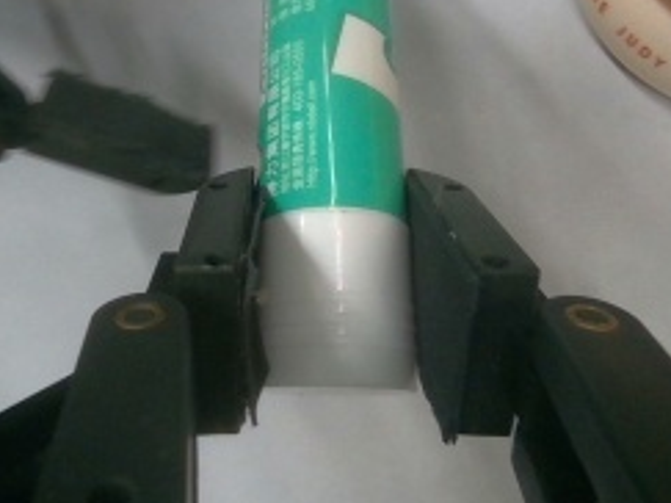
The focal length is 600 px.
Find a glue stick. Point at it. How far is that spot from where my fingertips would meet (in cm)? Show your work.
Where the fingertips would meet: at (317, 225), depth ~ 11.2 cm
Glue stick: at (332, 291), depth ~ 7.4 cm
Forward = object depth - fingertip depth = 7.4 - 11.2 = -3.8 cm
Right of the fingertips ~ -0.1 cm
Down from the fingertips ~ 0.6 cm
Total distance = sqrt(forward**2 + right**2 + down**2) = sqrt((-3.8)**2 + (-0.1)**2 + 0.6**2) = 3.8 cm
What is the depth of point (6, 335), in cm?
18.9
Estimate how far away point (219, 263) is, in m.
0.07
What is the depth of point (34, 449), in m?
0.06
